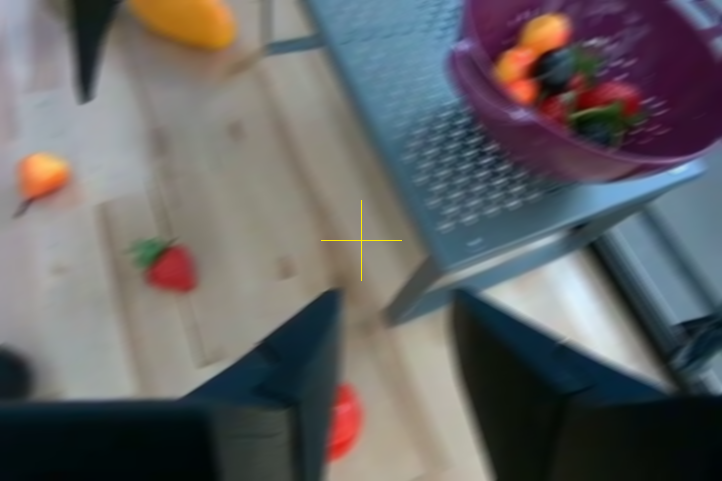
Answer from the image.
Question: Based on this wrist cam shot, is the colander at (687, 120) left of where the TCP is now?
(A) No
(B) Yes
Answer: (A)

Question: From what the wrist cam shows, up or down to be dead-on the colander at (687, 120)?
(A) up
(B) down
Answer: (A)

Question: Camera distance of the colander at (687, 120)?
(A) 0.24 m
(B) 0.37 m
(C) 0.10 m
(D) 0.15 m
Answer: (A)

